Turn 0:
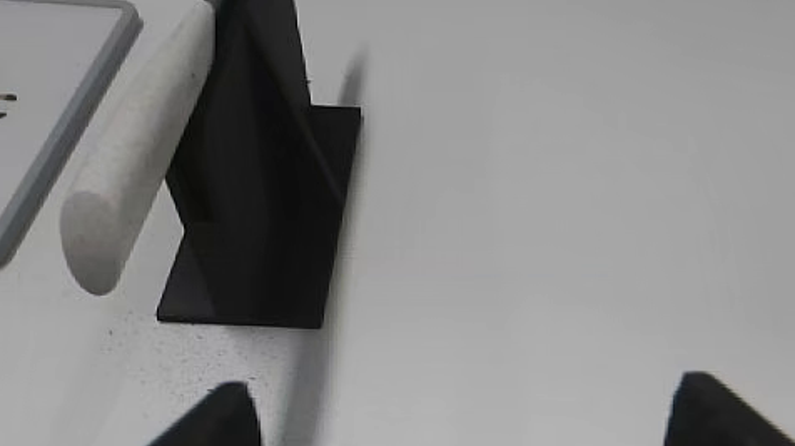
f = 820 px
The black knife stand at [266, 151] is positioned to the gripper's left.
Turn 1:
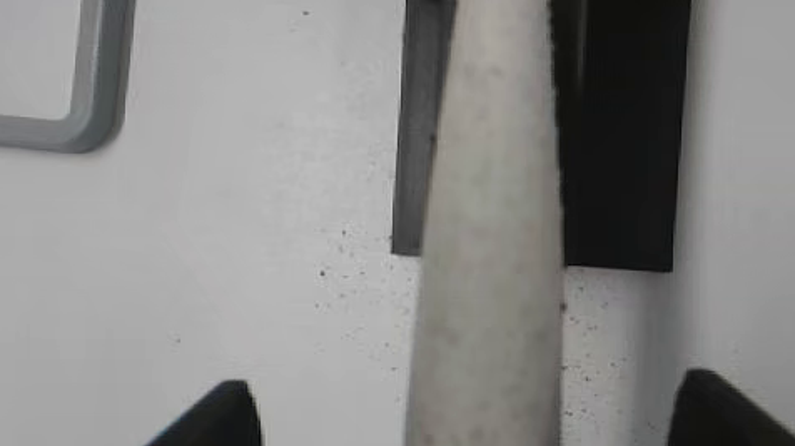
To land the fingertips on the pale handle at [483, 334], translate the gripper 0.1 centimetres right, 3.2 centimetres up and 2.6 centimetres back.
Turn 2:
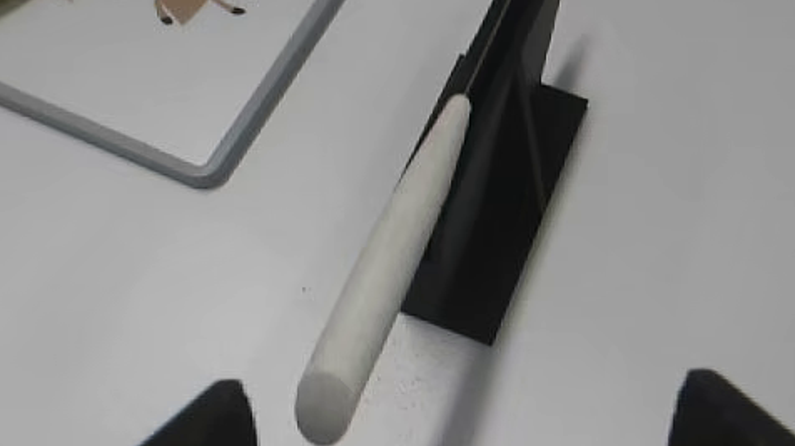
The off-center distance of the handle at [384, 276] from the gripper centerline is 2.4 centimetres left.
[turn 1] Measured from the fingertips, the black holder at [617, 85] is 13.3 centimetres away.
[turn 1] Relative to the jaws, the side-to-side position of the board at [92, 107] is 10.6 centimetres left.
